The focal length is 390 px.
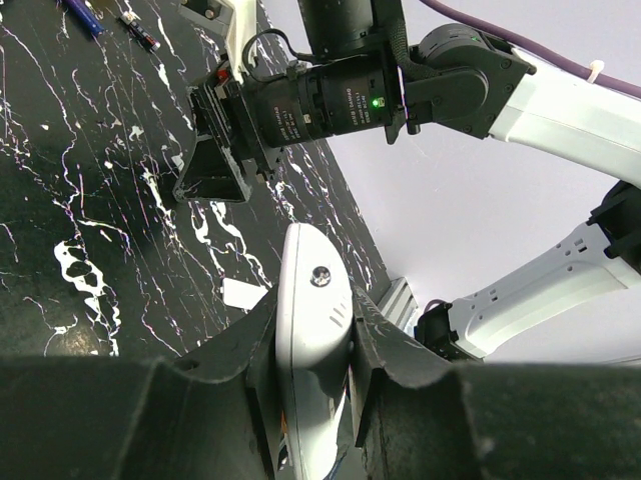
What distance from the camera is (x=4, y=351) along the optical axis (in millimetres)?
213

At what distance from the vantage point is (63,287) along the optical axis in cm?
25.2

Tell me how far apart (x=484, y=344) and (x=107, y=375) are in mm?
491

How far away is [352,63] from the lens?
28.0 centimetres

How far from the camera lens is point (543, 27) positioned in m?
0.648

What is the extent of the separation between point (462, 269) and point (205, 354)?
785 mm

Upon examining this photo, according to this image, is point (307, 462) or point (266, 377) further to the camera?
point (307, 462)

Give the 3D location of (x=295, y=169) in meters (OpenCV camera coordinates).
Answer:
(-0.040, -0.115, 0.604)

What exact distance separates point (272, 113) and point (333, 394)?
0.828 feet

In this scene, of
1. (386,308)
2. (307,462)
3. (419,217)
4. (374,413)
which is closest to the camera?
(374,413)

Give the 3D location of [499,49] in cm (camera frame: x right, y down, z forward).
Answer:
(12.8, -14.1, 28.0)

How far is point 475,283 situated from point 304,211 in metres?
0.424

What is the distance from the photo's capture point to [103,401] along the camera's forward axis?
1.25 inches

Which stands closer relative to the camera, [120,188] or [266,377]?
[266,377]

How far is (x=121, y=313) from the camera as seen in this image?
279 mm

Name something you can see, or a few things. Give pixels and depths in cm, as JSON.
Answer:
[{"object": "remote", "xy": [312, 340], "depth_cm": 9.0}]

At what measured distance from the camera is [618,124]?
28.5cm

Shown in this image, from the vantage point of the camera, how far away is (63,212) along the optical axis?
270 millimetres
